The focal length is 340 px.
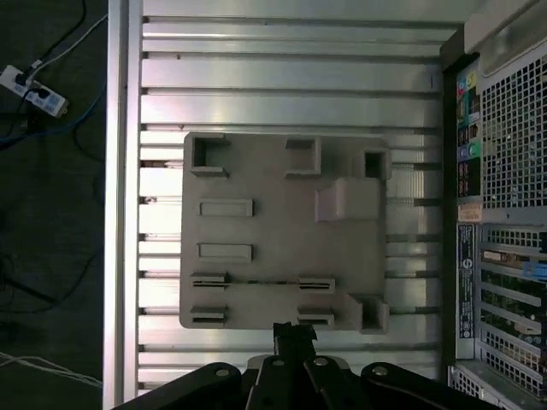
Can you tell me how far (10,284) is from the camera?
3.834 feet

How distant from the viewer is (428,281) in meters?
0.369

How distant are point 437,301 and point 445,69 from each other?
0.248m

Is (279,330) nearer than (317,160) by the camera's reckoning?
Yes

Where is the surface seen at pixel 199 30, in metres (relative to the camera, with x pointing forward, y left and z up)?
(0.368, 0.081, 0.196)

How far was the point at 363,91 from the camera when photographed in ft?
1.221

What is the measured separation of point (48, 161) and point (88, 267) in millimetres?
403

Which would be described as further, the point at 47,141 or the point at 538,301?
the point at 47,141

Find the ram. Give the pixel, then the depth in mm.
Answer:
[261,280], 356 mm

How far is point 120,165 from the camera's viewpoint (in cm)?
36.5

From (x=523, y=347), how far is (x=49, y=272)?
1345 millimetres

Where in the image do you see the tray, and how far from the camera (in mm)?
(282,240), 358 mm

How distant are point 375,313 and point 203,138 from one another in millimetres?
242

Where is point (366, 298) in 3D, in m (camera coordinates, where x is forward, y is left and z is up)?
(0.349, -0.096, -0.093)

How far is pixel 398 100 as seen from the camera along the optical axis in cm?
37.1

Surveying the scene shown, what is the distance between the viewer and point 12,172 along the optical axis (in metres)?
1.174

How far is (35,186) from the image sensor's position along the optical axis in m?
1.178

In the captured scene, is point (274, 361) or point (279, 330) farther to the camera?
point (279, 330)

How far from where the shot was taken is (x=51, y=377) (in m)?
1.177
